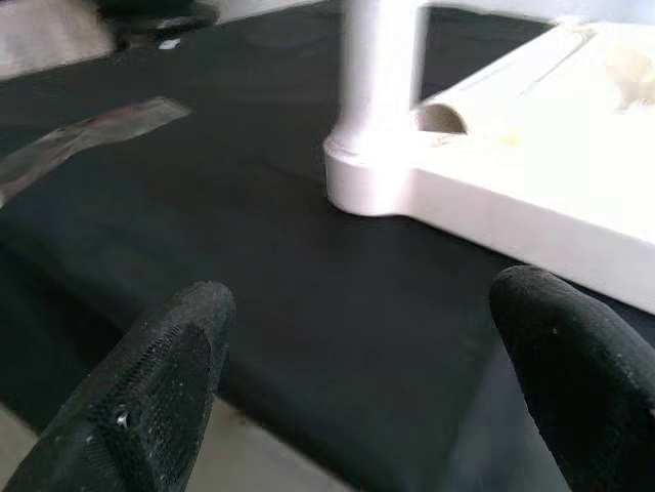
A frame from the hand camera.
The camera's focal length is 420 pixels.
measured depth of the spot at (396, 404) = 16.8 centimetres
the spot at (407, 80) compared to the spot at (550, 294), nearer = the spot at (550, 294)
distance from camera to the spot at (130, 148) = 34.3 centimetres
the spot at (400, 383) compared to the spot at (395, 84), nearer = the spot at (400, 383)
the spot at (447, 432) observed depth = 16.1 centimetres
